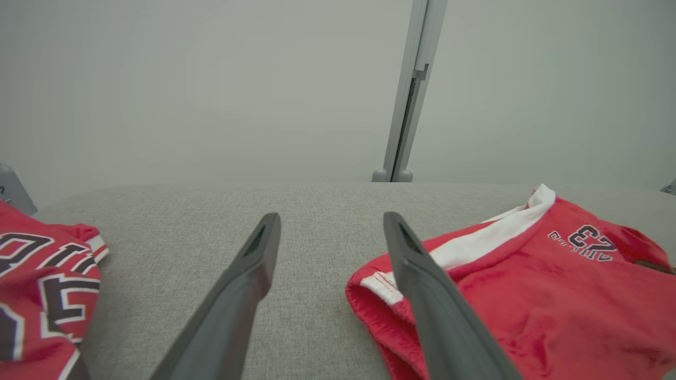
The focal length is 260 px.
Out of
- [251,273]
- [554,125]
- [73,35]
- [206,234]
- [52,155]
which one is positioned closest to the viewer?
[251,273]

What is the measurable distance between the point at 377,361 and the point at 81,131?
0.79 meters

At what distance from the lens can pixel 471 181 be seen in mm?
773

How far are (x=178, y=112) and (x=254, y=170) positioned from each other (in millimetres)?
212

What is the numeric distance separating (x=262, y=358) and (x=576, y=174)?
3.420 ft

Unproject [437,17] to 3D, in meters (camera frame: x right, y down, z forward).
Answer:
(0.207, -0.389, 0.535)

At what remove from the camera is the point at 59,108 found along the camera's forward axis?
0.54m

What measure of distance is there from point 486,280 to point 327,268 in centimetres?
12.4

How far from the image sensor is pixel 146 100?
0.56 metres

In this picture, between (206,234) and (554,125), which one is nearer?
(206,234)

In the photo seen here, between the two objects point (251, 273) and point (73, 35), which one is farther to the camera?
point (73, 35)

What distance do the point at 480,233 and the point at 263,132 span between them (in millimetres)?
548

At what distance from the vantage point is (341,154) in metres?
0.68

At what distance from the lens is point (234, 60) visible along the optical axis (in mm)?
537

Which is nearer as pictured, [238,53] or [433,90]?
[238,53]

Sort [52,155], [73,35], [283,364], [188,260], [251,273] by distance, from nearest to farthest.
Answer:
[251,273] → [283,364] → [188,260] → [73,35] → [52,155]

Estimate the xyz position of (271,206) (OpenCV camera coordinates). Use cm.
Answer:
(-8.0, 0.6, 30.5)

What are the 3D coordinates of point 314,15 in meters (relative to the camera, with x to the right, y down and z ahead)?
(-0.050, -0.375, 0.511)

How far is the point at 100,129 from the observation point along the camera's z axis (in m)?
0.58

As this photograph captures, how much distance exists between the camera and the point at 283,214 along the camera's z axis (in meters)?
0.29

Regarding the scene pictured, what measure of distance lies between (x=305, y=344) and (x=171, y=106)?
621mm

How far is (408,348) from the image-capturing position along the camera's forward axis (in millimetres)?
139

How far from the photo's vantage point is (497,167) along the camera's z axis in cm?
75.3
